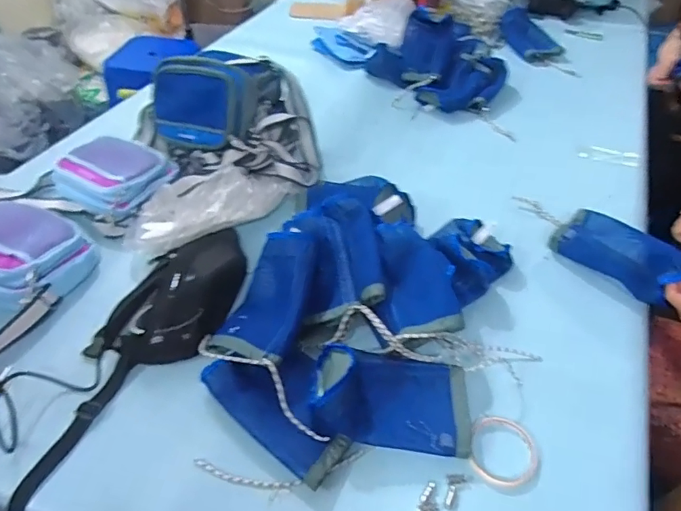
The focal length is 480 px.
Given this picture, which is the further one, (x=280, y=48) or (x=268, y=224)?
(x=280, y=48)

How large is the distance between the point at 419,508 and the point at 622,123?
1.047m

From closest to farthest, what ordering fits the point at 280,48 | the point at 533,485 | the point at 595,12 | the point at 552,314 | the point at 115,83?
the point at 533,485 → the point at 552,314 → the point at 280,48 → the point at 595,12 → the point at 115,83

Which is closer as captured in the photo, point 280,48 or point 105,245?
point 105,245

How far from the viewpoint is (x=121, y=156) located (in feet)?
3.064

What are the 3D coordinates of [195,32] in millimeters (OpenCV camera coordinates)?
(-695, -1071, 2334)

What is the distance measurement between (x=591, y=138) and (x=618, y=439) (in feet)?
2.420

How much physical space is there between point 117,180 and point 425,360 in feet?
2.060

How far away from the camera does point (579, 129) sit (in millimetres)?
1132

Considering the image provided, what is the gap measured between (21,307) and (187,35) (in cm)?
190.7

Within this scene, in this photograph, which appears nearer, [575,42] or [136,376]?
[136,376]

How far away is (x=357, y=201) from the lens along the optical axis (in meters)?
0.806

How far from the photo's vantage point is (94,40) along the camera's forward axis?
7.566ft

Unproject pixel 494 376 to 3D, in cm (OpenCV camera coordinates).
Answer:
(22.3, 17.6, 69.1)

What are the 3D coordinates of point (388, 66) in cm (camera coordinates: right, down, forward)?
(13.3, -52.1, 132.2)

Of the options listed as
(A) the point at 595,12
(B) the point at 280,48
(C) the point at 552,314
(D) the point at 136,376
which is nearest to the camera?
(D) the point at 136,376

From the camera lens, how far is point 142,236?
2.721 feet

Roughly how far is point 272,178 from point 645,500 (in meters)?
0.784

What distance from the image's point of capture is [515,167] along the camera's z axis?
41.30 inches

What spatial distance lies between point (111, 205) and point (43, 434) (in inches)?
15.49

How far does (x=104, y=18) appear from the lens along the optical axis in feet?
7.513

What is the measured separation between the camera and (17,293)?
733 millimetres

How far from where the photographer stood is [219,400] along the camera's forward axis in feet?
2.094
